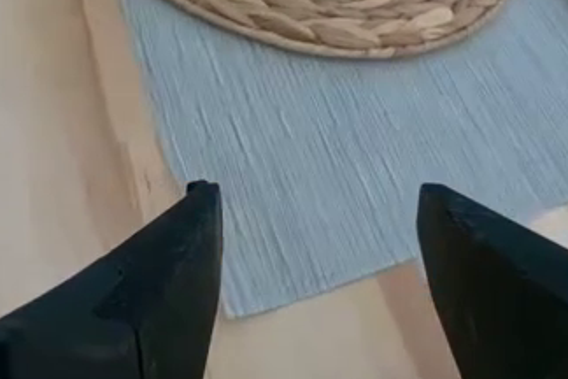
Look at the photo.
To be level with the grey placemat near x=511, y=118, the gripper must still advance 10.1 in.
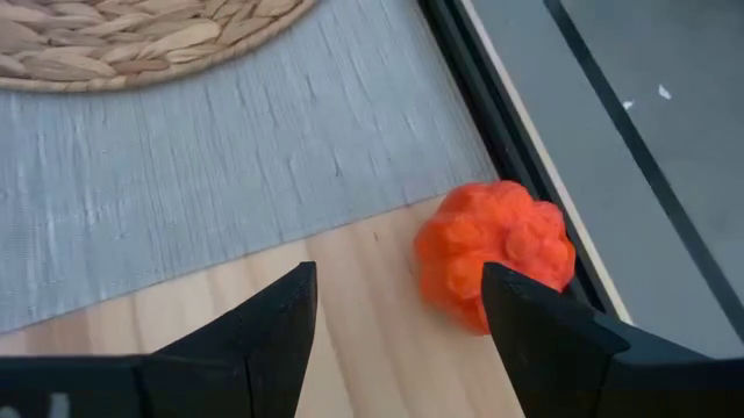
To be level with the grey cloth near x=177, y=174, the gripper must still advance 4.6 in.
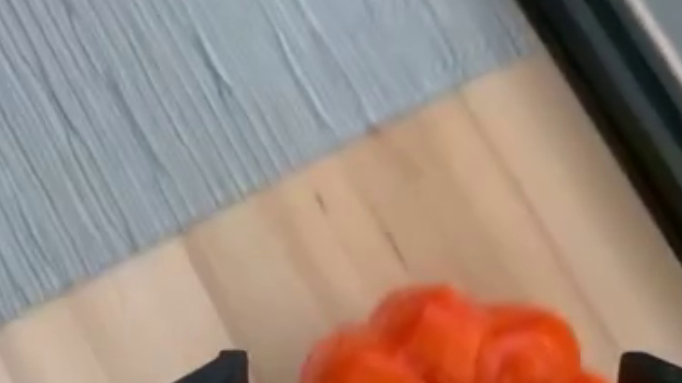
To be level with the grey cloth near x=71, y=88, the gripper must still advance 3.3 in.
